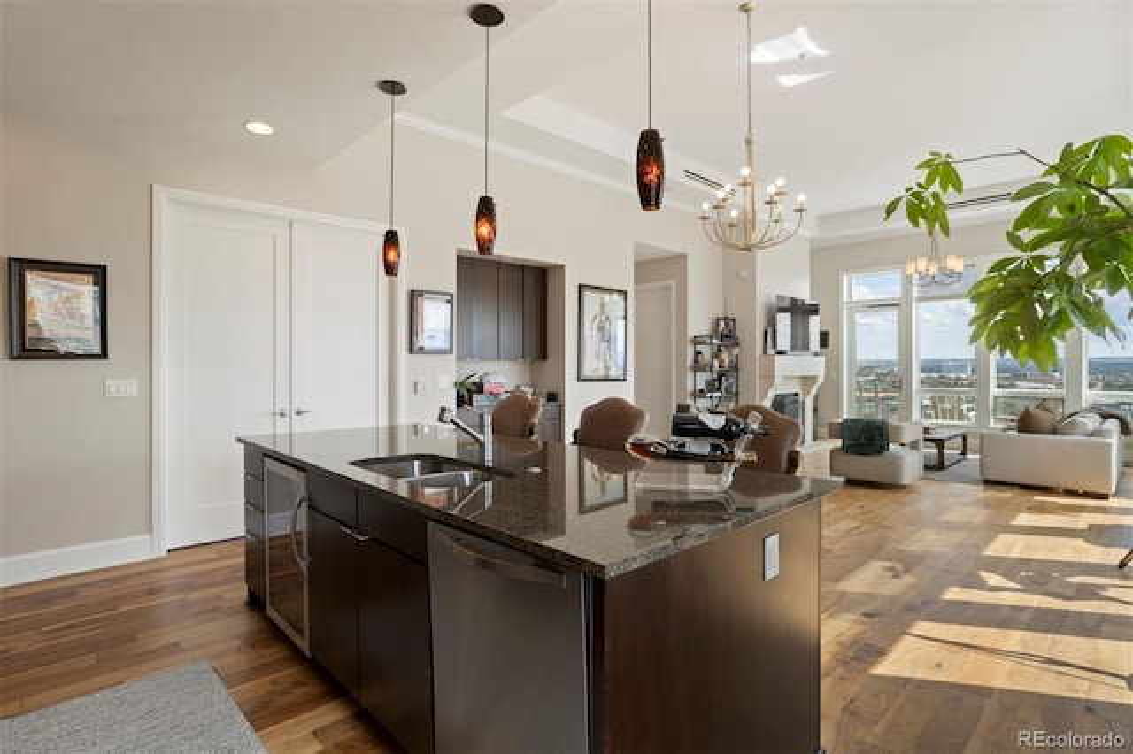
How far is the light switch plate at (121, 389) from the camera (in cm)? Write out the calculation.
Endpoints: (103, 388), (138, 388)
True size ~ 21.5 cm
Apparent size = 138 - 103 = 35 px
Focal length ~ 600 px
Depth = focal length * true size / apparent size = 600 * 21.5 / 35 = 368.6 cm
